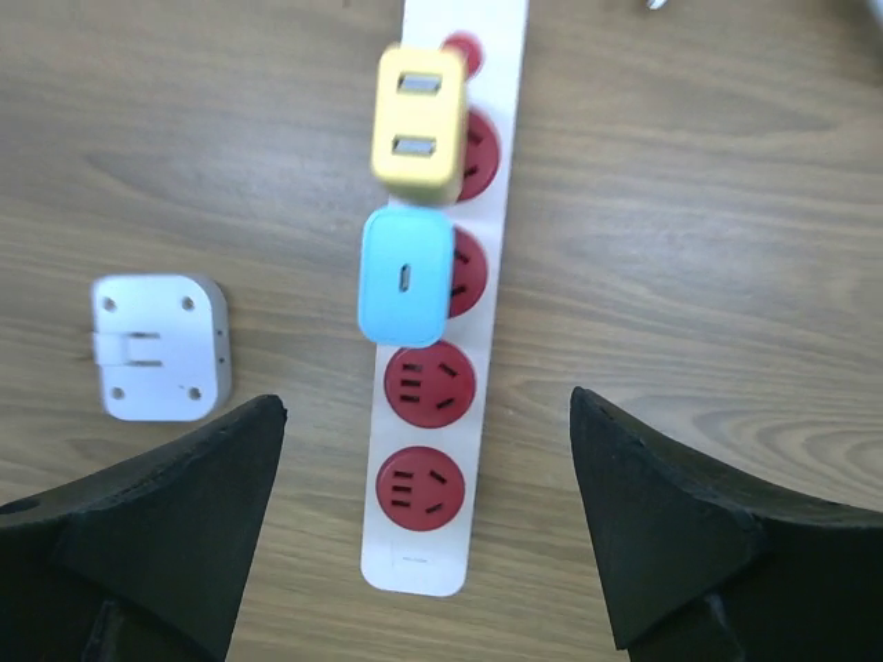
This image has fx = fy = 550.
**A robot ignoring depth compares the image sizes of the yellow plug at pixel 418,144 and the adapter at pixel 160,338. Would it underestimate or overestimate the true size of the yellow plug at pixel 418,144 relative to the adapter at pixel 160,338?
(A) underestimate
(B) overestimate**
B

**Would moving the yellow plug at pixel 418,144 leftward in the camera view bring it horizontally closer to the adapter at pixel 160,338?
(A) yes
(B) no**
A

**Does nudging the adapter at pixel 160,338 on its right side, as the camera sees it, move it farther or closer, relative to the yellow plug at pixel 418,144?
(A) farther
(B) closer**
A

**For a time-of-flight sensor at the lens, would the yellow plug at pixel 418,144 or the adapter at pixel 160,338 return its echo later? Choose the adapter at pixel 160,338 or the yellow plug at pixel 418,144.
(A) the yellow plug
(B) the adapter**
B

